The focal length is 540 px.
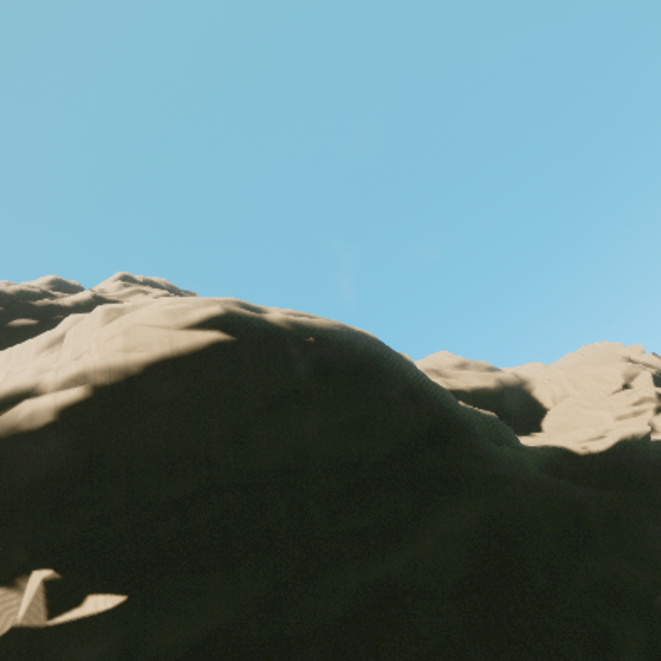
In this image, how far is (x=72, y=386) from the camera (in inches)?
947

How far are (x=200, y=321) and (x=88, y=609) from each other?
1559cm

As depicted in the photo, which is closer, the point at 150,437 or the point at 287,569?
the point at 287,569

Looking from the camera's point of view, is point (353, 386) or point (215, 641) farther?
point (353, 386)

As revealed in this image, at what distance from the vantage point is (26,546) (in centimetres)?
2012

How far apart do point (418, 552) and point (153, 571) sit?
44.1 ft

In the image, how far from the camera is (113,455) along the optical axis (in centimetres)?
2326

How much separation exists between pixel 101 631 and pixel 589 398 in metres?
53.2

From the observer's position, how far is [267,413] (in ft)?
91.8

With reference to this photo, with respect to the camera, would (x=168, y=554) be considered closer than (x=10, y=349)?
Yes

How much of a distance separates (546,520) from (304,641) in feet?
62.6

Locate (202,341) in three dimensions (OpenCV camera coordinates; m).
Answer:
(-6.15, 0.75, 27.39)

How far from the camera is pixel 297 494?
85.3 feet

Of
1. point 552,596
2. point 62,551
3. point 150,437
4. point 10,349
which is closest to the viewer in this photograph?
point 62,551

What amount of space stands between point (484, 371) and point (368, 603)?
51034mm

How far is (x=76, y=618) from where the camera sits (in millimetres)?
17707

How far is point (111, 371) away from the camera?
80.9 ft

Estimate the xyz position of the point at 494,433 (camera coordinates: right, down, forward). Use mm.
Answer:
(12460, 7915, 38837)

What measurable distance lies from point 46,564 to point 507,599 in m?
21.0

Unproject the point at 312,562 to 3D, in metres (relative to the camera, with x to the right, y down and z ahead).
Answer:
(-0.73, 10.35, 22.78)

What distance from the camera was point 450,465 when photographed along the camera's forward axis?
30.2 meters

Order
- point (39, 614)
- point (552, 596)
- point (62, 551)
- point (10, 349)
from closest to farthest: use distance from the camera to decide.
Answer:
point (39, 614), point (62, 551), point (552, 596), point (10, 349)

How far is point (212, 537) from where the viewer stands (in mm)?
21606
